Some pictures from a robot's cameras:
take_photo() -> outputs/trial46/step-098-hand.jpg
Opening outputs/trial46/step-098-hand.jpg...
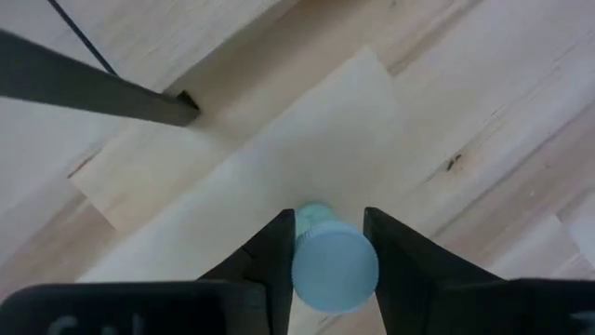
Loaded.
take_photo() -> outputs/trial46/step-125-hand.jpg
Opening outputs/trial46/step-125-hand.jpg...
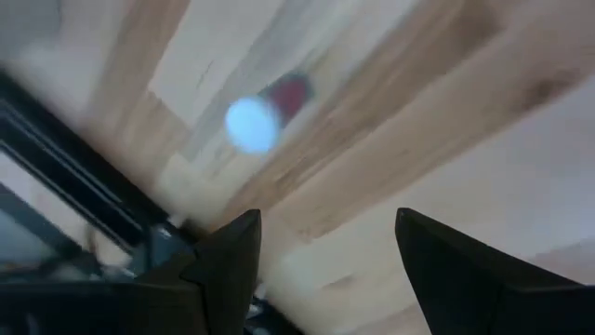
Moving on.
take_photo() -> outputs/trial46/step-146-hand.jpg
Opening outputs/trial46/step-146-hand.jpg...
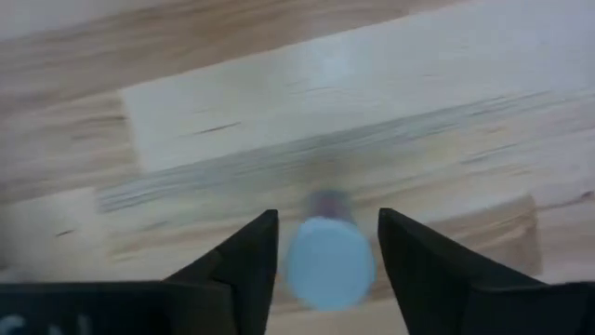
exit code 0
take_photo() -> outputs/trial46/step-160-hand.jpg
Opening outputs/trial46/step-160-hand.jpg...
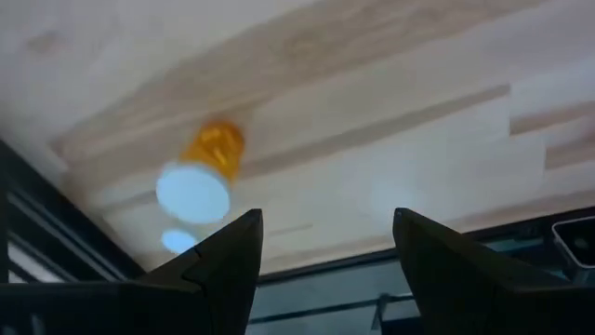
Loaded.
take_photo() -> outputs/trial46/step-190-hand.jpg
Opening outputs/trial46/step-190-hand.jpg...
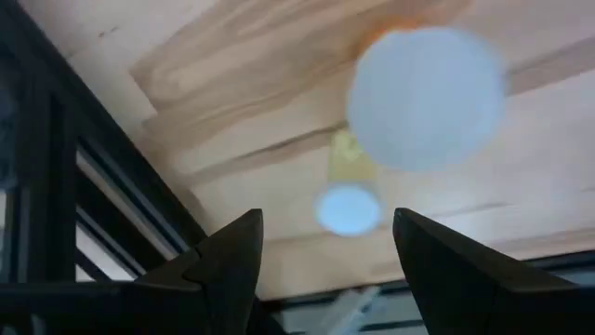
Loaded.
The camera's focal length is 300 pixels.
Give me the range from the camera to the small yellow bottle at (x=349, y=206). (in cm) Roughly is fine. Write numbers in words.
Twelve centimetres

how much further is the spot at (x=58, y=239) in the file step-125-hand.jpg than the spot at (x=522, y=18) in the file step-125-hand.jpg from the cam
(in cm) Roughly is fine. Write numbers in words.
Twenty-six centimetres

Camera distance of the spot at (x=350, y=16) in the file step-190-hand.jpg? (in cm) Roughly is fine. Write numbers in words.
Fourteen centimetres

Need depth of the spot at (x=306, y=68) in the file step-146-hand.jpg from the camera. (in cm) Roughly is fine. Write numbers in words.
Fourteen centimetres

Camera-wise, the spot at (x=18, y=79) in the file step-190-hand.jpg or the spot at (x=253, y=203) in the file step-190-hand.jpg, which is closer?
The spot at (x=18, y=79) in the file step-190-hand.jpg

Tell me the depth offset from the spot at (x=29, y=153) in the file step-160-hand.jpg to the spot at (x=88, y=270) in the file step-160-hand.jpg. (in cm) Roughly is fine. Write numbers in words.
Six centimetres

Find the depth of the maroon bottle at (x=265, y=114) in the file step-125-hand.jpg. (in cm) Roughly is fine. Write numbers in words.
Thirteen centimetres

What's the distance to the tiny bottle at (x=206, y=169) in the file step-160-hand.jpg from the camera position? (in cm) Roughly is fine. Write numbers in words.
Eighteen centimetres

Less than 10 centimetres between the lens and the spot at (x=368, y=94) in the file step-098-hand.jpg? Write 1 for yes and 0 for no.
0

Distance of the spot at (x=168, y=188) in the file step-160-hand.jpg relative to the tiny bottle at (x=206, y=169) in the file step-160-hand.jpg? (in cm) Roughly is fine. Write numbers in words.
Three centimetres

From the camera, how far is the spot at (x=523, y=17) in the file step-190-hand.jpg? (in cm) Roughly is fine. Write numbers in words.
Thirteen centimetres

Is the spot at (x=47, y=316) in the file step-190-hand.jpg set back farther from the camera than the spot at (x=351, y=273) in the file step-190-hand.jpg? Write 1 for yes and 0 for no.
0

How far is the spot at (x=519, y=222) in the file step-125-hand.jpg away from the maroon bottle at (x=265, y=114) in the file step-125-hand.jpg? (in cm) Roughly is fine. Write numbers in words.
Seventeen centimetres

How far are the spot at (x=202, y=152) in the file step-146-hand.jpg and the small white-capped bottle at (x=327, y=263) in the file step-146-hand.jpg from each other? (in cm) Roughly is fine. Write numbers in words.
Nine centimetres

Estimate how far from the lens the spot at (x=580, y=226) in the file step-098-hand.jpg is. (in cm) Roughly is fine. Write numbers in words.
Sixteen centimetres

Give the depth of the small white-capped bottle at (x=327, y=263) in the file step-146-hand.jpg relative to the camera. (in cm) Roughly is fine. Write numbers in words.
Nine centimetres

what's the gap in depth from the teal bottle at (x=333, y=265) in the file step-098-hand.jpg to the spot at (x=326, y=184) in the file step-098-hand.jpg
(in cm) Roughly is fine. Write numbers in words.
Six centimetres

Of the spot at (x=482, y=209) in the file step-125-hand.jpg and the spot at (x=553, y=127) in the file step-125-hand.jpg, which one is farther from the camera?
The spot at (x=482, y=209) in the file step-125-hand.jpg

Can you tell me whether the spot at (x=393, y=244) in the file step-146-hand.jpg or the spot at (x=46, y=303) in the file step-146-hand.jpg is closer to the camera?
The spot at (x=46, y=303) in the file step-146-hand.jpg

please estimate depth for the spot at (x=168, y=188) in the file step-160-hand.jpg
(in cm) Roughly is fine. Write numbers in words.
Eighteen centimetres

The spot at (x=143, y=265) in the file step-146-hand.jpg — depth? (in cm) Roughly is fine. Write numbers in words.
Sixteen centimetres

